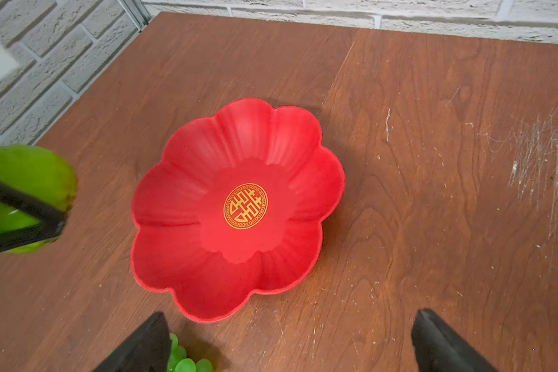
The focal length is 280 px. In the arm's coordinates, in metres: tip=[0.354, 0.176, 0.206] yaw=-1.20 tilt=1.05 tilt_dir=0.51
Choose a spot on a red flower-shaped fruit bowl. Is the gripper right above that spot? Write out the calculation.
Red flower-shaped fruit bowl: at (242, 189)
Spot straight below the gripper: (341, 342)
Offset right in the image: about -0.112 m
Offset up in the image: about 0.169 m
Image right, in the arm's axes = (cos(yaw), sin(yaw)) = (cos(-1.20), sin(-1.20)) = (0.362, -0.932)
Image up, in the arm's axes = (-sin(yaw), cos(yaw)) = (0.932, 0.362)
Move = offset right * image right + offset up * image up = -0.112 * (0.362, -0.932) + 0.169 * (0.932, 0.362) = (0.117, 0.166) m
Goal = tip + move = (0.354, 0.176) + (0.117, 0.166) = (0.471, 0.342) m
Distance to move = sqrt(0.117^2 + 0.166^2) = 0.203 m
Lined up (within 0.02 m)? 0.203 >= 0.02, so no
